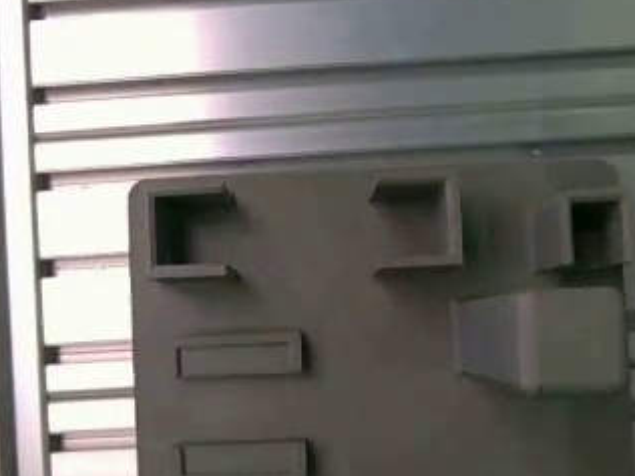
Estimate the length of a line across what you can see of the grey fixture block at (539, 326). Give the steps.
Real size ≈ 2.7 cm
Edge pixels: (538, 290), (542, 393)
Apparent size = √((542 - 538)² + (393 - 290)²) = 103 px
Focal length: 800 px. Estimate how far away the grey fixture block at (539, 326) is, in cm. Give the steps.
Distance from the camera = focal length × real size / apparent size = 800 × 2.7 / 103 = 21.0 cm
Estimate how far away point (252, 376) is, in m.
0.352
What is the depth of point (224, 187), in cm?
32.3
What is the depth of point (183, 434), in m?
0.352
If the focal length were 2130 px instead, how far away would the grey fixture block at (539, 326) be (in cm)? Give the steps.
Distance from the camera = focal length × real size / apparent size = 2130 × 2.7 / 103 = 55.8 cm
